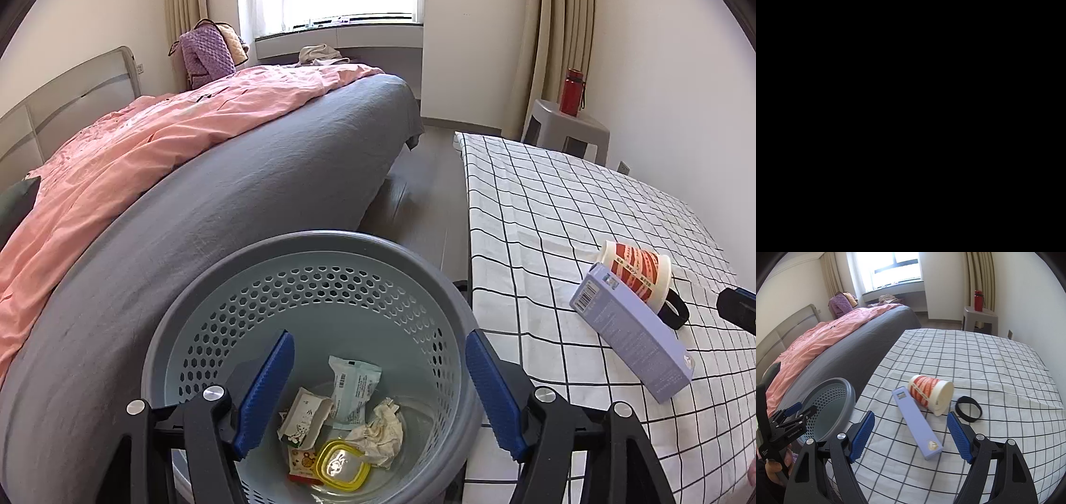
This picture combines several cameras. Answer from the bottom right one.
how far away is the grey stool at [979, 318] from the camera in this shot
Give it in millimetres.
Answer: It's roughly 702 millimetres from the lens.
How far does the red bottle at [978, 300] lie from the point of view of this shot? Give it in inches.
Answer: Maybe 26.3 inches.
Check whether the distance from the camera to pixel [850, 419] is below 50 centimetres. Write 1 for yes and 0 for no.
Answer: 1
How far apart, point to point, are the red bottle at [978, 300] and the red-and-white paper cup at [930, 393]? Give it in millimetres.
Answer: They're about 950 millimetres apart.
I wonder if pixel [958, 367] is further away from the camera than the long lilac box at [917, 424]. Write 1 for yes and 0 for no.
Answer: 1
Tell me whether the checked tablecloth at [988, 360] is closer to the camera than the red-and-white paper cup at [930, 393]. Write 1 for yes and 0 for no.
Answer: 0
